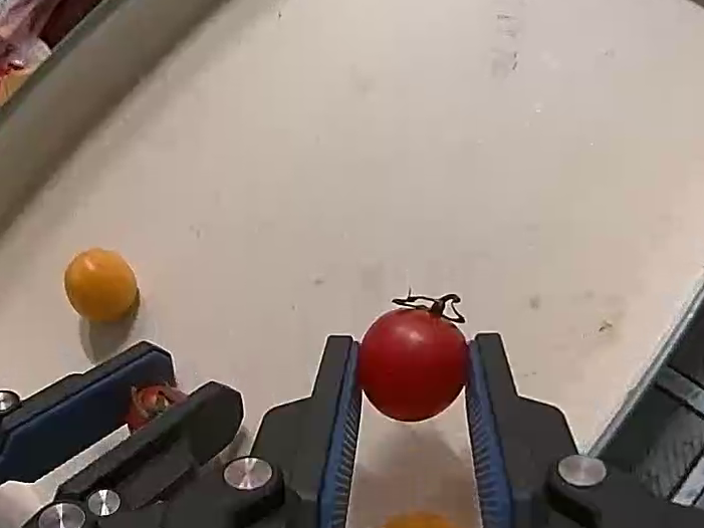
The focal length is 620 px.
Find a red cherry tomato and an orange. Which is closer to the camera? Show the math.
Red cherry tomato: pixel (415, 350), depth ≈ 11.3 cm
Orange: pixel (102, 287), depth ≈ 16.4 cm
Depths: 11.3 < 16.4
Closer: red cherry tomato
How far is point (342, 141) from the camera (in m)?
0.189
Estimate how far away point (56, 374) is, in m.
0.170
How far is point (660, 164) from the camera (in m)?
0.167
